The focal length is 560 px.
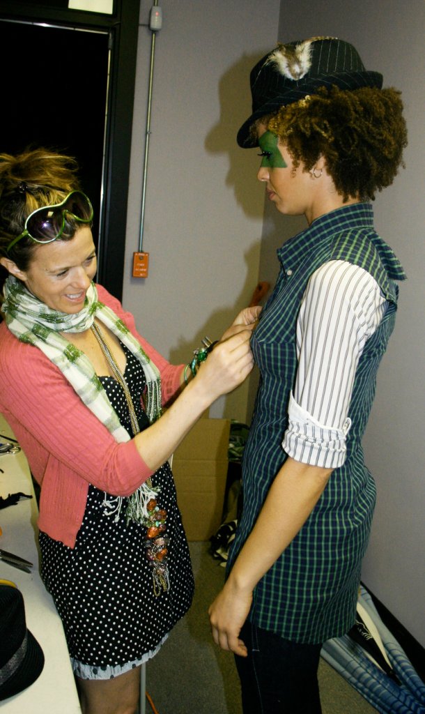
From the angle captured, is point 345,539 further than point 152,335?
No

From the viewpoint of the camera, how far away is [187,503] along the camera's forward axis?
2.77m

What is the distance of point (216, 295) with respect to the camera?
3.38m

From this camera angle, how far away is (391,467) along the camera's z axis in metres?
2.10

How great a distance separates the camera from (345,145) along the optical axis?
0.93 m

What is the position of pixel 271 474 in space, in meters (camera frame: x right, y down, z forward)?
(0.10, 0.21, 1.00)

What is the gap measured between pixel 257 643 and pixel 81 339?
739mm

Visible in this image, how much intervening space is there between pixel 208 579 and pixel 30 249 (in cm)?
187

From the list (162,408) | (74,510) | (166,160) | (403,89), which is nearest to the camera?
(74,510)

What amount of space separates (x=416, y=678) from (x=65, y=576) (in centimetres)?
133

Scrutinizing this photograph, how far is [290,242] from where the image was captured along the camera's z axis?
1033 millimetres

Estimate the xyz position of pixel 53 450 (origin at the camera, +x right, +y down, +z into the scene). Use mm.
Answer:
(-317, 186, 1126)

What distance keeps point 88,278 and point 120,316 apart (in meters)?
0.25

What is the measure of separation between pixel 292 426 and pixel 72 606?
0.65m

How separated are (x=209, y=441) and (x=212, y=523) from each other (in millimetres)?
431

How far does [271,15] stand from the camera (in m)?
3.16

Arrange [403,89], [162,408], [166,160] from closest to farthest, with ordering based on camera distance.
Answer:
[162,408] → [403,89] → [166,160]

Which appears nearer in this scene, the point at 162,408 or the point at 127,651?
the point at 127,651

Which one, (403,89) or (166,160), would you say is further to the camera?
(166,160)

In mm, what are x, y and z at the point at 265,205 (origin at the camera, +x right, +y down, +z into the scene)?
(316, -898, 3342)

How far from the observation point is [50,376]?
1.13 meters

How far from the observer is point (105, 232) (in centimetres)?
315

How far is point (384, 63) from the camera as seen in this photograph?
2.09 meters
